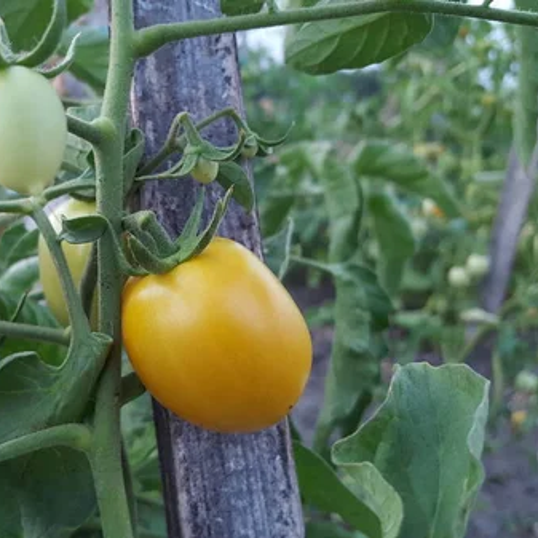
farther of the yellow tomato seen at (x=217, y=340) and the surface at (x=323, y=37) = surface at (x=323, y=37)
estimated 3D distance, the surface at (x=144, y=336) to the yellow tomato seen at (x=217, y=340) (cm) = 2.1
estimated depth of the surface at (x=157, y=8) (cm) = 41.5
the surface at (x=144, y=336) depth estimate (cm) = 36.1
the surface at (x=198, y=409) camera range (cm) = 36.3
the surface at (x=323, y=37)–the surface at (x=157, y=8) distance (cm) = 5.7
